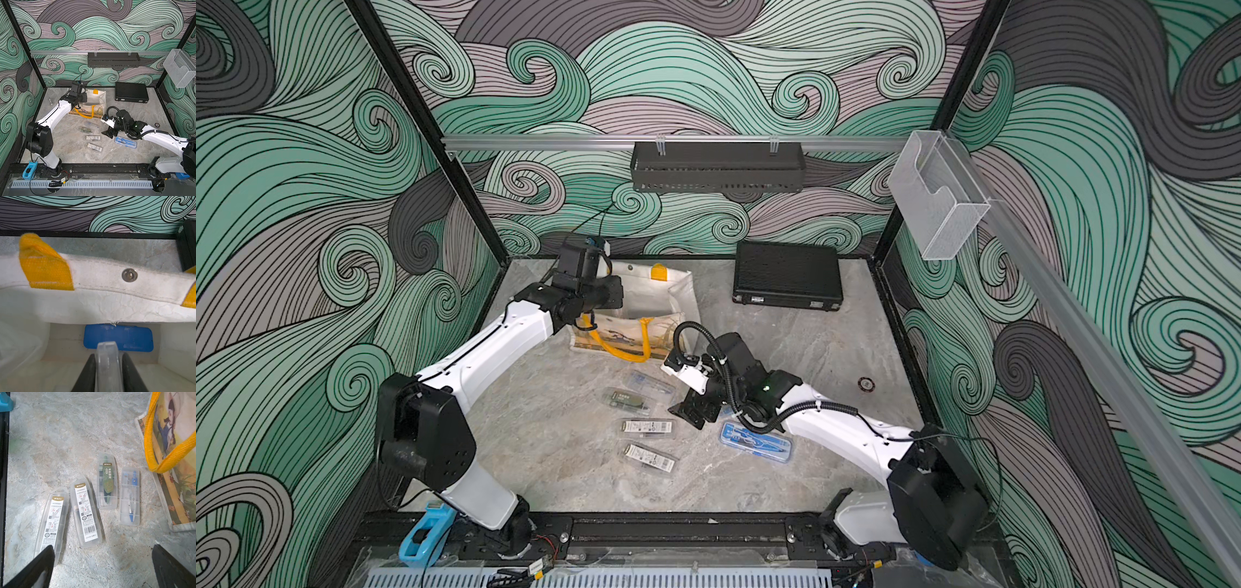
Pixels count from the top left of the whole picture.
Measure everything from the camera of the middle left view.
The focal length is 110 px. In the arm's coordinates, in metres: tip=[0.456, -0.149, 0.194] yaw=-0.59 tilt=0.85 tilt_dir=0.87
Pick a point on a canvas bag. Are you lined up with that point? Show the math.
Canvas bag: at (106, 300)
Spot straight below the gripper: (109, 356)
Error right in the picture ≈ -0.002 m
Error up in the picture ≈ 0.047 m
Picture right, in the arm's axes = (cos(yaw), sin(yaw)) = (cos(-0.59), sin(-0.59)) = (0.831, -0.556)
Picture up, in the arm's axes = (-sin(yaw), cos(yaw)) = (0.556, 0.831)
Move = error right × picture right + error up × picture up = -0.002 × (0.831, -0.556) + 0.047 × (0.556, 0.831) = (0.024, 0.040) m
New position = tip + move = (0.456, -0.149) + (0.024, 0.040) = (0.480, -0.109) m
Length of the move = √(0.024² + 0.040²) = 0.047 m
Lined up (within 0.02 m)? 0.047 ≥ 0.02, so no
